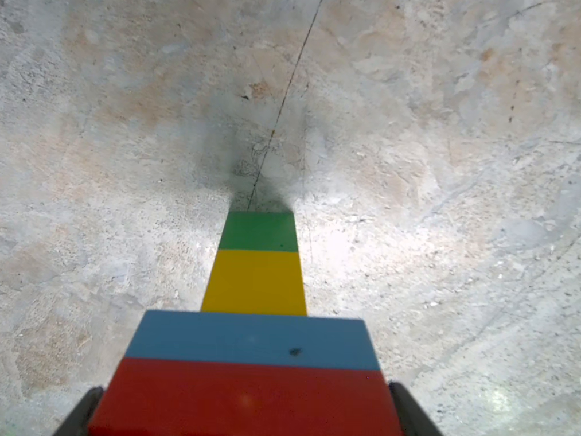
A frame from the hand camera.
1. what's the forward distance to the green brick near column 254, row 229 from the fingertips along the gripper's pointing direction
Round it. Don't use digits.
Three inches
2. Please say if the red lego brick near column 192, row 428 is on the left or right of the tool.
Left
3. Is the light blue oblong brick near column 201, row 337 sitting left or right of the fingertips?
Left
